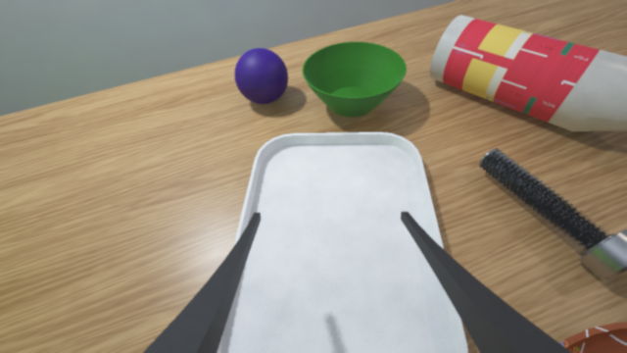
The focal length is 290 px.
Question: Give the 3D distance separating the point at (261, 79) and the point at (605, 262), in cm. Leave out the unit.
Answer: 29

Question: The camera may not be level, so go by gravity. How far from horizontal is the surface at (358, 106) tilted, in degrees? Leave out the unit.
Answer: 60

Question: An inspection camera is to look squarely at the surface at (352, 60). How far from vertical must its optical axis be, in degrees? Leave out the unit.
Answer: 59

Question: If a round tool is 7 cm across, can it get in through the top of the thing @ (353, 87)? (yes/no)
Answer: yes

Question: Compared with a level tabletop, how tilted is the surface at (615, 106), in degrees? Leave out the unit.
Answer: 71

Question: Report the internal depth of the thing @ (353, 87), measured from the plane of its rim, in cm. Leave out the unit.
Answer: 4

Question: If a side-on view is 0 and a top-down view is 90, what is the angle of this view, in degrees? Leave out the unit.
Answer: 51

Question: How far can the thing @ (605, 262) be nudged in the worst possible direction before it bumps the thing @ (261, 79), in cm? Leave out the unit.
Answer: 20

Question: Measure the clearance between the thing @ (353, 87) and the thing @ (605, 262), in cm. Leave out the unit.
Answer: 9

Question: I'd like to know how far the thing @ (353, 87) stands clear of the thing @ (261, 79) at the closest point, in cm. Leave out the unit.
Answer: 2

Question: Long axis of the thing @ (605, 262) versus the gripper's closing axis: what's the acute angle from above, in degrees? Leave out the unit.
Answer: 63

